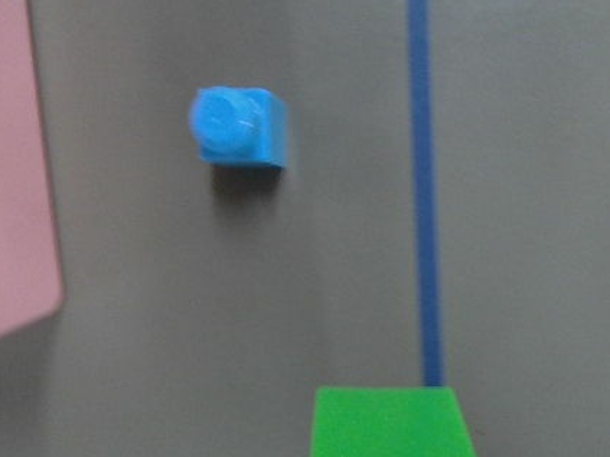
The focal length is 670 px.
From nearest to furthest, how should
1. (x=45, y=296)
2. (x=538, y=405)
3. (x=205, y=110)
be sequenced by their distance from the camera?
(x=205, y=110) < (x=538, y=405) < (x=45, y=296)

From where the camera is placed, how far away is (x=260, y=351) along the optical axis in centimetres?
33.5

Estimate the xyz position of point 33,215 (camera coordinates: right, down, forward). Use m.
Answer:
(-0.135, -0.006, 0.337)

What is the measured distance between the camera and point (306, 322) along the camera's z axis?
1.083 feet

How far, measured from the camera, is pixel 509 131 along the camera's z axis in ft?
1.018

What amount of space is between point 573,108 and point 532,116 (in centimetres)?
1.8

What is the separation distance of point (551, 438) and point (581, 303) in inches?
2.58

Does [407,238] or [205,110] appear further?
[407,238]

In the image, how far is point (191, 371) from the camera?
1.120ft

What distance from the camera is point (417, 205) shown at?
319mm

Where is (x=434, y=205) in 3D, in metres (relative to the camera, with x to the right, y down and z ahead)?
(0.062, -0.011, 0.317)

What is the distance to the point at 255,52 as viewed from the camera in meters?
0.332

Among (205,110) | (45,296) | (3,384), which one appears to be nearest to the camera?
(205,110)

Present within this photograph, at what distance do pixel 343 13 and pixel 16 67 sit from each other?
6.54 inches

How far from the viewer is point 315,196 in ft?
1.075

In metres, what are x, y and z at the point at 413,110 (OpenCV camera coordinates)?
(0.052, -0.057, 0.318)

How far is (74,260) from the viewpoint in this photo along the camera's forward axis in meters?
0.352

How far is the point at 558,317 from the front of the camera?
0.309 meters

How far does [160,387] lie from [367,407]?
0.221 metres

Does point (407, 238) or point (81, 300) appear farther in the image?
point (81, 300)

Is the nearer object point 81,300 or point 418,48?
point 418,48

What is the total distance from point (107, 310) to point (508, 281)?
202 millimetres

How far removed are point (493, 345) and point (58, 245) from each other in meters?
0.227
